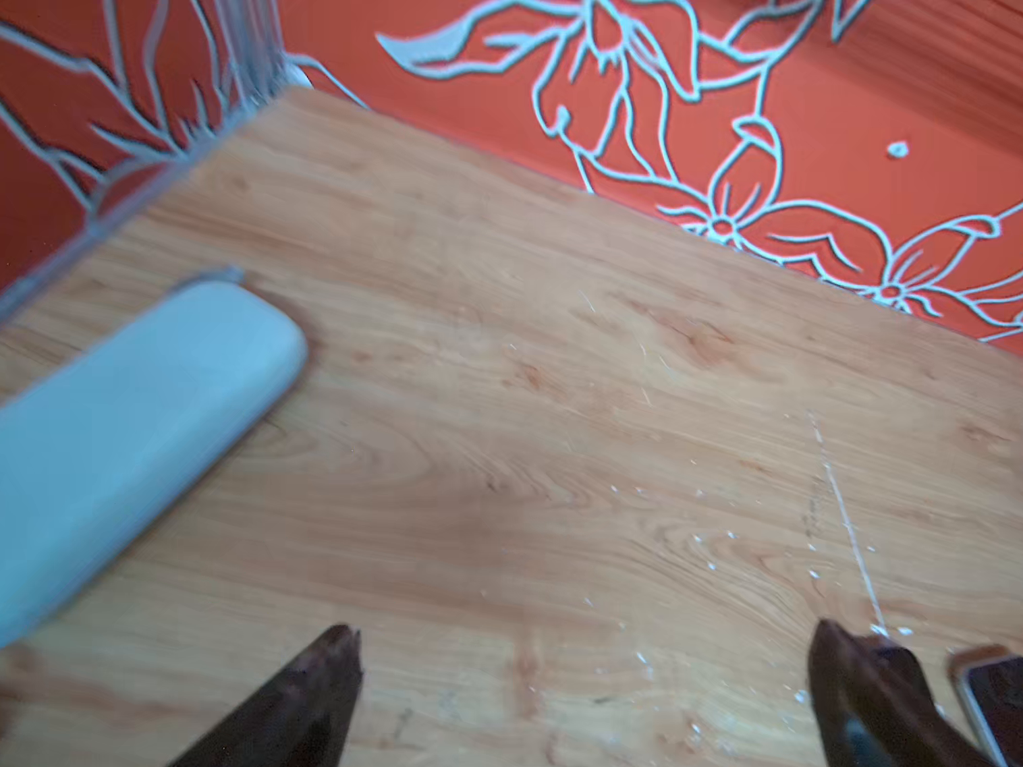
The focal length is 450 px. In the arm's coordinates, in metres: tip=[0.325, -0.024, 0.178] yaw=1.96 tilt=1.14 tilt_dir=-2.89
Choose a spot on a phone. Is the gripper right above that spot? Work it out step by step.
Phone: at (1014, 716)
Where the gripper would land: (477, 712)
Offset right in the picture: about 0.345 m
Offset up in the picture: about 0.002 m
Picture right, in the arm's axes = (cos(yaw), sin(yaw)) = (cos(1.96), sin(1.96)) = (-0.379, 0.925)
Picture up, in the arm's axes = (-sin(yaw), cos(yaw)) = (-0.925, -0.379)
Move = offset right * picture right + offset up * picture up = 0.345 * (-0.379, 0.925) + 0.002 * (-0.925, -0.379) = (-0.133, 0.318) m
New position = tip + move = (0.325, -0.024) + (-0.133, 0.318) = (0.192, 0.294) m
Distance to move = sqrt((-0.133)^2 + 0.318^2) = 0.345 m
Lined up (within 0.02 m)? 0.345 >= 0.02, so no
